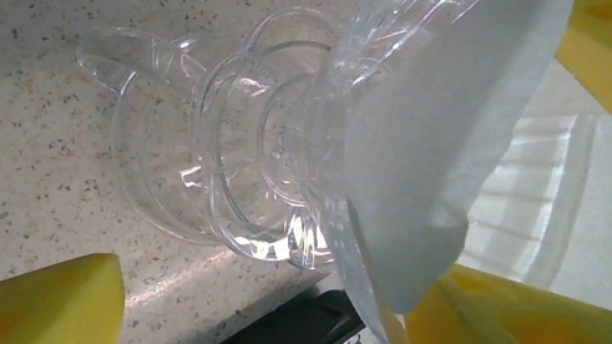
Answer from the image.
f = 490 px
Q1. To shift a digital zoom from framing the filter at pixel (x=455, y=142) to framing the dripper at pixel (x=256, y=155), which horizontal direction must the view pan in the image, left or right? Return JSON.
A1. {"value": "left"}

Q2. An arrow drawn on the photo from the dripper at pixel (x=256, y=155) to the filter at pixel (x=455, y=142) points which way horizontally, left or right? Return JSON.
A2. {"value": "right"}

